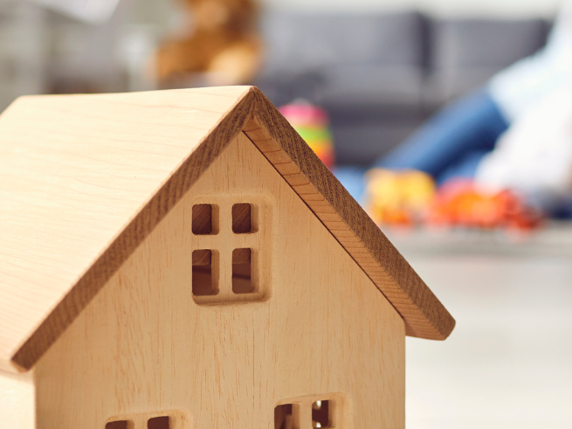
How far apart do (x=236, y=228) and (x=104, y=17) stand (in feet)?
15.7

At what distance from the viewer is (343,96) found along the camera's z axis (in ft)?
14.9

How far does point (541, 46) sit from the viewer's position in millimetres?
4953

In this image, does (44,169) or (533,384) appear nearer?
(44,169)

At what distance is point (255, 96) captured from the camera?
398 millimetres

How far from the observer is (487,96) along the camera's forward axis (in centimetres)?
351

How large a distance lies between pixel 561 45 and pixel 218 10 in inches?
82.6

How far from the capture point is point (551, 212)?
3.13 metres

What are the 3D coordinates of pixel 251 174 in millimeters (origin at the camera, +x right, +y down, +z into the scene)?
(-11, -14, 419)

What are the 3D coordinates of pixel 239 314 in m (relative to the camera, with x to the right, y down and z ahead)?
(-0.02, 0.03, 0.42)

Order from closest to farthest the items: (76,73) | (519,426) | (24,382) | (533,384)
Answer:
(24,382)
(519,426)
(533,384)
(76,73)

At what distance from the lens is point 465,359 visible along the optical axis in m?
1.11

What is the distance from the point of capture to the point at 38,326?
0.37 meters

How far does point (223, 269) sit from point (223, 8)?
4.90 metres

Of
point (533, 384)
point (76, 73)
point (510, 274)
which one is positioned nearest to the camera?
point (533, 384)

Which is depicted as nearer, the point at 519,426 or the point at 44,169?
the point at 44,169

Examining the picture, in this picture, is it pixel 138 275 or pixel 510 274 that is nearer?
pixel 138 275

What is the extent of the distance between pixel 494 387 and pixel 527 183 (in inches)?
85.5

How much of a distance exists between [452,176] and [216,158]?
3055 mm

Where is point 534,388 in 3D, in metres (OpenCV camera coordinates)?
(0.20, 0.14, 0.96)

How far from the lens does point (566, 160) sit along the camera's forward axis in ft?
10.0

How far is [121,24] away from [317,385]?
16.0 ft

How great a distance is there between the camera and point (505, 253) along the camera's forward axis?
7.78 feet
